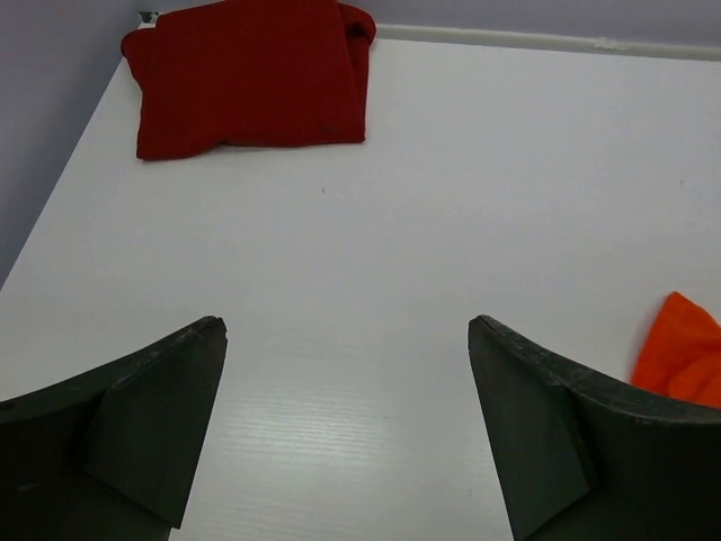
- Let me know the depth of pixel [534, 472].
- 9.5 cm.
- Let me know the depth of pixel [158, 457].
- 10.3 cm.
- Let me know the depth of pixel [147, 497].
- 9.8 cm.
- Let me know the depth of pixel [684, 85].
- 50.3 cm.
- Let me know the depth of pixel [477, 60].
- 52.6 cm.
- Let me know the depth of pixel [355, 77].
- 49.8 cm.
